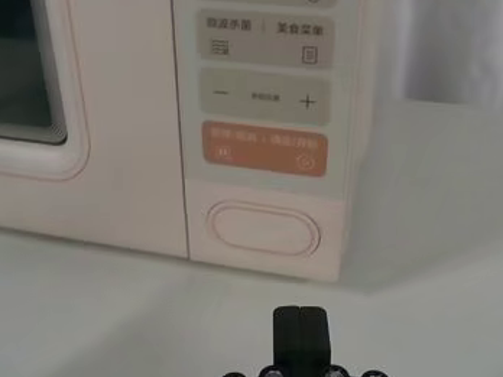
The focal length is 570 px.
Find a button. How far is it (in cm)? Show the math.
Position in the image: (244, 226)
Endpoints: (207, 219), (319, 237)
Span in pixels = √((319 - 207)² + (237 - 219)²) = 113 px
Actual span ≈ 5.7 cm
Distance from the camera = focal length · actual span / span in pixels = 570 · 5.7 / 113 = 28.8 cm
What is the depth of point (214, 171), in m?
0.274
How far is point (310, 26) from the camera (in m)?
0.232
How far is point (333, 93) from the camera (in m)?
0.243
